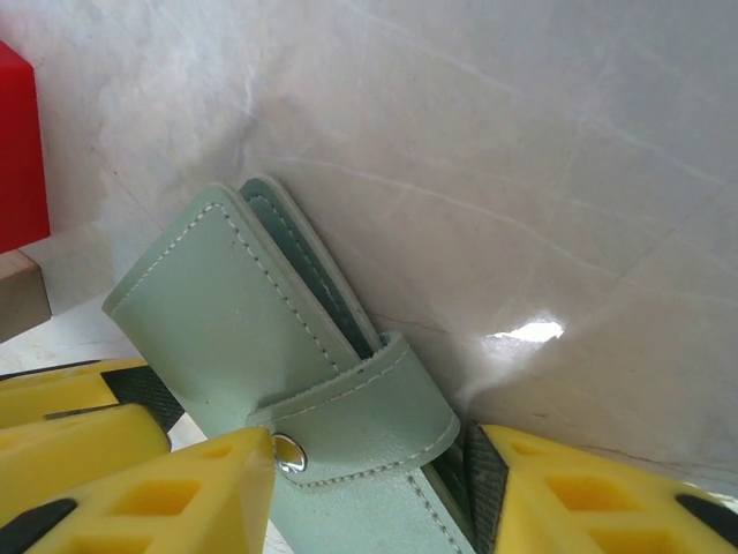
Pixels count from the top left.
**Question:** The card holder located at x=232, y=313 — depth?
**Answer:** ~9.5 cm

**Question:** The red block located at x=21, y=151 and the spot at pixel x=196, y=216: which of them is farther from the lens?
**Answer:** The red block located at x=21, y=151

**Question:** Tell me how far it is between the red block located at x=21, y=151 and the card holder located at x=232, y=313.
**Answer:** ~9.3 cm

